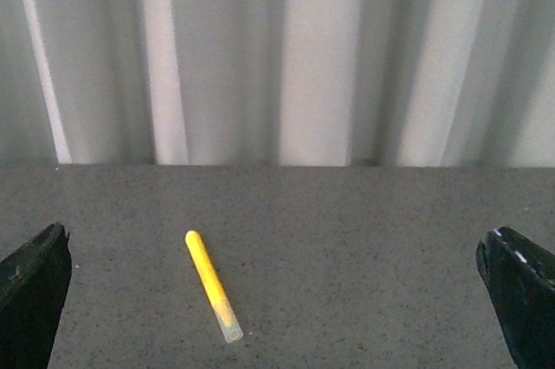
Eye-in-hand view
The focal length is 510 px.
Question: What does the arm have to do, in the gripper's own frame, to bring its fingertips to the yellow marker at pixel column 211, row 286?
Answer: 0.022 m left, 0.283 m down and 0.248 m forward

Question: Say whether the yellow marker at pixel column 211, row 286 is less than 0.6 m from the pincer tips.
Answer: yes

